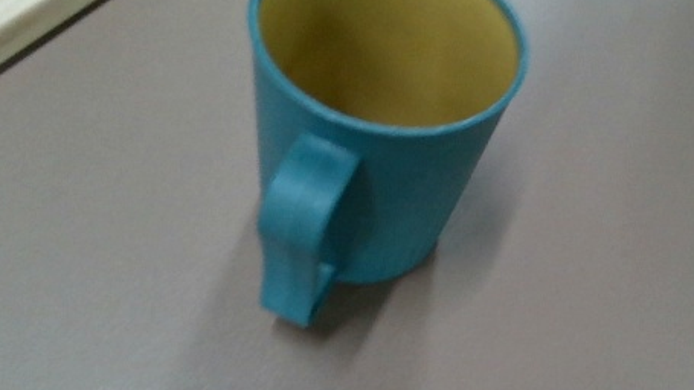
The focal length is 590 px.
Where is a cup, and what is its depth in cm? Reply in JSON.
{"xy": [391, 54], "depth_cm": 22.2}
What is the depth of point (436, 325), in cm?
22.9
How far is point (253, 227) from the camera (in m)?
0.234
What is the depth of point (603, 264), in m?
0.260
